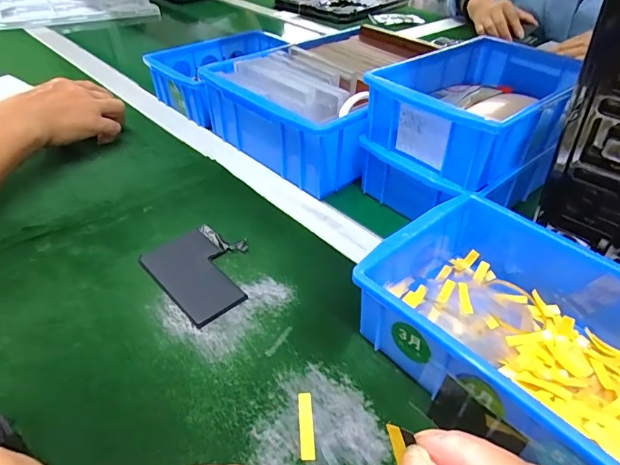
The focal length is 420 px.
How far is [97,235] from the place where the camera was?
0.38 m

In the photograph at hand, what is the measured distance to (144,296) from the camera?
325mm

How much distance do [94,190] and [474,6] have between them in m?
0.85

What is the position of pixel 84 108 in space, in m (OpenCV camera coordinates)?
(-0.239, -0.131, 0.449)

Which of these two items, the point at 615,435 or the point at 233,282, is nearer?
the point at 615,435

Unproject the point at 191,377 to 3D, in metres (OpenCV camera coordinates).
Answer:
(-0.077, 0.093, 0.273)

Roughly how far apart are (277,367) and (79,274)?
184mm

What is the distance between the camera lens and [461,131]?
313mm

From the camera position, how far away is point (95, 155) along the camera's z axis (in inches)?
19.63

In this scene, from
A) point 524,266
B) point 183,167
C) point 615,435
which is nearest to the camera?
point 615,435

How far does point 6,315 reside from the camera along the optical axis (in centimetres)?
30.9

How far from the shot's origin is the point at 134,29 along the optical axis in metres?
0.99

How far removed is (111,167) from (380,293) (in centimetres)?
35.7

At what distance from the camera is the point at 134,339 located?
11.59 inches

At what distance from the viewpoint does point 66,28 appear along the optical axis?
0.93m

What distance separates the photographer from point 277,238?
1.267 ft

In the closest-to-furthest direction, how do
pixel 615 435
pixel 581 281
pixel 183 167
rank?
1. pixel 615 435
2. pixel 581 281
3. pixel 183 167

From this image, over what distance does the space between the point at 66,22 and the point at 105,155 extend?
2.095 ft

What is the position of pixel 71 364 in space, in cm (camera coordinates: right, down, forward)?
(-15.6, 8.6, 27.7)

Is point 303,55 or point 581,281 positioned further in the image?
point 303,55

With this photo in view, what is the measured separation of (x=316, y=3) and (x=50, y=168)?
0.81 meters

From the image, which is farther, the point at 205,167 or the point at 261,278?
the point at 205,167

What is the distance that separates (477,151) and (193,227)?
24.7 cm
